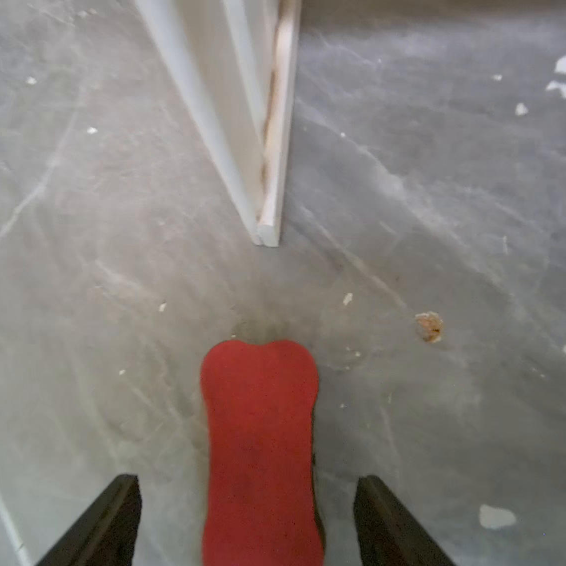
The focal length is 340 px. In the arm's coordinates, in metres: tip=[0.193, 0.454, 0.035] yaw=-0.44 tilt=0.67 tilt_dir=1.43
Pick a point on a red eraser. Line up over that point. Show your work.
Red eraser: pixel (257, 405)
Where the gripper would land: (250, 482)
Gap right in the picture: about 0.002 m
Gap up in the picture: about 0.021 m
Picture right, in the arm's axes = (cos(yaw), sin(yaw)) = (cos(-0.44), sin(-0.44)) = (0.905, -0.426)
Picture up, in the arm's axes = (-sin(yaw), cos(yaw)) = (0.426, 0.905)
Move = gap right * picture right + gap up * picture up = 0.002 * (0.905, -0.426) + 0.021 * (0.426, 0.905) = (0.011, 0.018) m
Goal = tip + move = (0.193, 0.454) + (0.011, 0.018) = (0.204, 0.472) m
Distance to move = sqrt(0.011^2 + 0.018^2) = 0.021 m
Lined up before moving (within 0.02 m)? 0.021 >= 0.02, so no
